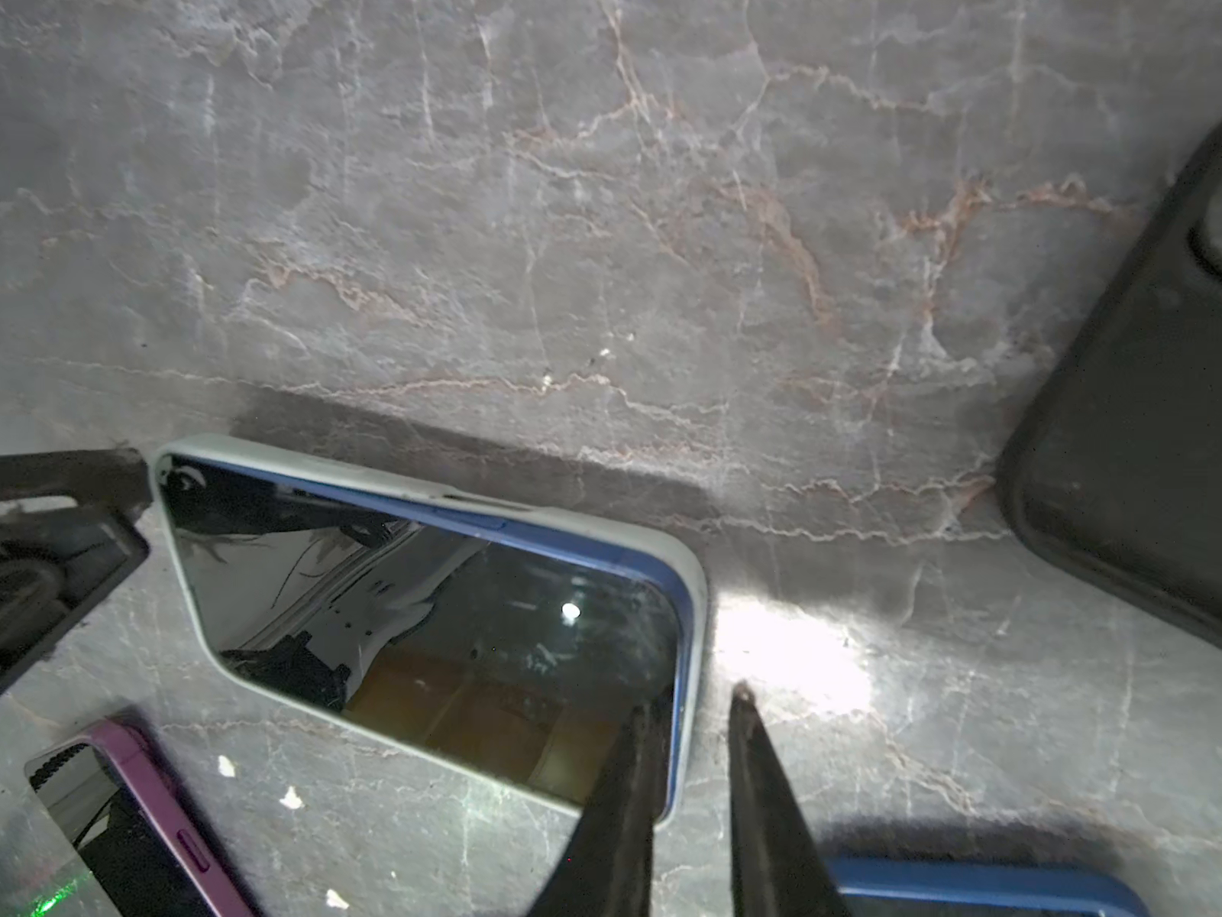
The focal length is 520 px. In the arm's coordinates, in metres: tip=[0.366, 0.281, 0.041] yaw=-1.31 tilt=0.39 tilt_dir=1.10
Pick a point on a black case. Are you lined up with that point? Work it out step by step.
Black case: pixel (1201, 469)
Going straight down, the gripper lands at: (718, 643)
Gap right in the image ≈ 0.083 m
Gap up in the image ≈ 0.046 m
Image right, in the arm's axes = (cos(yaw), sin(yaw)) = (cos(-1.31), sin(-1.31)) = (0.258, -0.966)
Image up, in the arm's axes = (-sin(yaw), cos(yaw)) = (0.966, 0.258)
Move = gap right × image right + gap up × image up = 0.083 × (0.258, -0.966) + 0.046 × (0.966, 0.258) = (0.066, -0.068) m
Goal = tip + move = (0.366, 0.281) + (0.066, -0.068) = (0.432, 0.213) m
Distance to move = √(0.066² + (-0.068)²) = 0.095 m
Lined up (within 0.02 m)? 0.095 ≥ 0.02, so no
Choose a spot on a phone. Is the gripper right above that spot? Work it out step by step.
Phone: pixel (101, 788)
Going straight down, the gripper lands at: (718, 643)
Gap right in the image ≈ -0.231 m
Gap up in the image ≈ -0.089 m
Image right, in the arm's axes = (cos(yaw), sin(yaw)) = (cos(-1.31), sin(-1.31)) = (0.258, -0.966)
Image up, in the arm's axes = (-sin(yaw), cos(yaw)) = (0.966, 0.258)
Move = gap right × image right + gap up × image up = -0.231 × (0.258, -0.966) + (-0.089) × (0.966, 0.258) = (-0.146, 0.200) m
Goal = tip + move = (0.366, 0.281) + (-0.146, 0.200) = (0.220, 0.481) m
Distance to move = √((-0.146)² + 0.200²) = 0.248 m
Lined up (within 0.02 m)? 0.248 ≥ 0.02, so no
